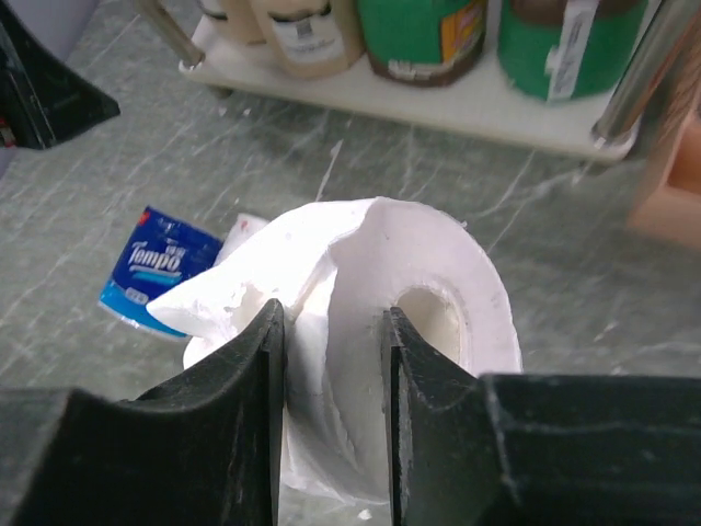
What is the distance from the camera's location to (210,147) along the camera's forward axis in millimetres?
557

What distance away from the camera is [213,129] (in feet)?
1.849

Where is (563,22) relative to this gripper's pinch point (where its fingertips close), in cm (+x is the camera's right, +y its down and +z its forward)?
(14.5, -18.1, 14.5)

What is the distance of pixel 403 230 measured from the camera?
162mm

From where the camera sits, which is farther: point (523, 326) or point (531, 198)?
point (531, 198)

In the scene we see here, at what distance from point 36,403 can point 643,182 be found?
1.551ft

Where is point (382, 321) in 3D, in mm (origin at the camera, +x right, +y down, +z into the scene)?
(8, 21, 148)

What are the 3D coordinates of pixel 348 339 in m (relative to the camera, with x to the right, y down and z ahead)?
(-0.003, 0.025, 0.138)

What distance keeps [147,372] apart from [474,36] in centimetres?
49.2

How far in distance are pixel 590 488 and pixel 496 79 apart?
0.436 m

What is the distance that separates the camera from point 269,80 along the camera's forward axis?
0.478 meters

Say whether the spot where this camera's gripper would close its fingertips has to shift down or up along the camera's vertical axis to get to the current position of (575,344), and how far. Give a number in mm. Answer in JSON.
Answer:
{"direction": "down", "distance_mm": 61}

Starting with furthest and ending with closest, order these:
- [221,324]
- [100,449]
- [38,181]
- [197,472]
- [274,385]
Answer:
[38,181] → [221,324] → [274,385] → [197,472] → [100,449]

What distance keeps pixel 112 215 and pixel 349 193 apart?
1.078 ft

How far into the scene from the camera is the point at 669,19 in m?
0.244

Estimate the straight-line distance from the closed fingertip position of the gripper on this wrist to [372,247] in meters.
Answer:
0.023

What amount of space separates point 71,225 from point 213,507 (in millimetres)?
642

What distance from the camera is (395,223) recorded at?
0.161m

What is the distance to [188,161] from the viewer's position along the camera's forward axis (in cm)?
56.0

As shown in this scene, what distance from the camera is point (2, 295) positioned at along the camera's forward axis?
1.911ft

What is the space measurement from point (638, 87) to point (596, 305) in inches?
7.56

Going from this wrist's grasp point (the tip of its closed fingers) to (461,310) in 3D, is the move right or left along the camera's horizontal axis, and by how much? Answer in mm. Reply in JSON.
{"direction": "right", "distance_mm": 45}

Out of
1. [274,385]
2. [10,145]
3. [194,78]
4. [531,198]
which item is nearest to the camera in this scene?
[274,385]

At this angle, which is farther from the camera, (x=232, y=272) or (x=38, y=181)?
(x=38, y=181)

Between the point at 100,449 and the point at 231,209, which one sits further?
the point at 231,209

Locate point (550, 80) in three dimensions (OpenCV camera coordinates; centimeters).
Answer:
(16.0, -15.0, 35.7)

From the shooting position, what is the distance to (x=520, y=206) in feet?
1.436
